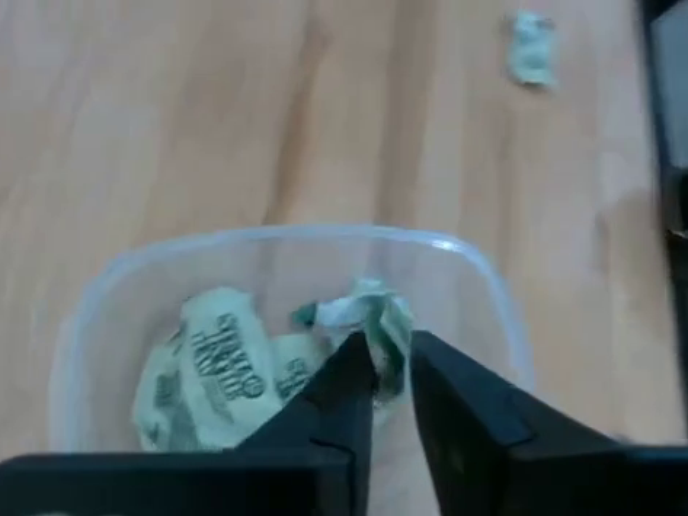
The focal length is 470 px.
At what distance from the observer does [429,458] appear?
0.293 ft

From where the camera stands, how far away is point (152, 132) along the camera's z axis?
0.19 metres

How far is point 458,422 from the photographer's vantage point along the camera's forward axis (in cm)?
7.2

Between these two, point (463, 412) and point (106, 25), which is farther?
point (106, 25)

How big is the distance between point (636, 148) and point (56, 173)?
12.42 inches

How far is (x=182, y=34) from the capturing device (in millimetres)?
212

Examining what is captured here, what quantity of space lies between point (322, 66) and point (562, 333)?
0.18 metres

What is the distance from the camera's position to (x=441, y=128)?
245 millimetres

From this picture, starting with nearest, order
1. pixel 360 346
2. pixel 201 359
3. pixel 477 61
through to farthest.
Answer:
1. pixel 360 346
2. pixel 201 359
3. pixel 477 61

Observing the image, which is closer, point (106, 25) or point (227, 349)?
point (227, 349)

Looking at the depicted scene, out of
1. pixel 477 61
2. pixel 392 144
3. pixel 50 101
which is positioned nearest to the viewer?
pixel 50 101

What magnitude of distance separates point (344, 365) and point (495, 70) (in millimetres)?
243

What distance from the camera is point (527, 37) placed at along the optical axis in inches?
11.31

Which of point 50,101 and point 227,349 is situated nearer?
point 227,349

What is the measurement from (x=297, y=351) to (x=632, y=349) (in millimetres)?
180

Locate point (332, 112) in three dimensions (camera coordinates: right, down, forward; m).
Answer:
(-0.006, -0.069, 0.225)

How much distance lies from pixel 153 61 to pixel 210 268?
0.10 meters

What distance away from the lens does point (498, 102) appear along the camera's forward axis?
0.27 meters

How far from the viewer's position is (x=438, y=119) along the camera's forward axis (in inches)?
9.69

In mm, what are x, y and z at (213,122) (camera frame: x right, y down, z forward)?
(-57, -58, 204)

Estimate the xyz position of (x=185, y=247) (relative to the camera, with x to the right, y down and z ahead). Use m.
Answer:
(-0.062, -0.004, 0.183)

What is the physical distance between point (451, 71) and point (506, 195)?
0.08m

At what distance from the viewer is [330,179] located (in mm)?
214
